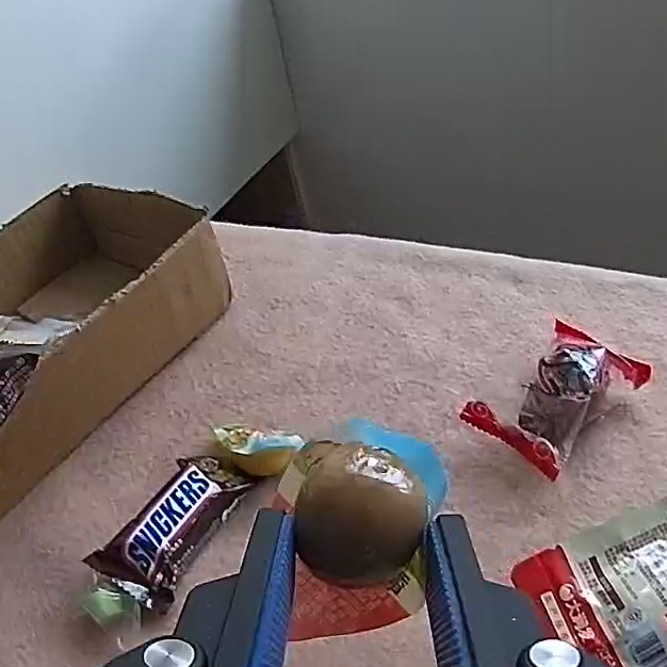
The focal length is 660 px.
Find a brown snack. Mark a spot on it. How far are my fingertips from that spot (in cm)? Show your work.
Where the fingertips would meet: pixel (358, 543), depth ≈ 12.9 cm
Brown snack: pixel (362, 516), depth ≈ 11.5 cm
Ahead = object depth - fingertip depth = 11.5 - 12.9 = -1.4 cm
Right of the fingertips ≈ 0.1 cm
Down from the fingertips ≈ -0.9 cm
Distance = sqrt(ahead^2 + right^2 + down^2) = sqrt((-1.4)^2 + 0.1^2 + (-0.9)^2) = 1.7 cm
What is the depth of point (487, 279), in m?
0.375
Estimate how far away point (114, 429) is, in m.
0.333
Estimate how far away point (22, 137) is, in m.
0.486
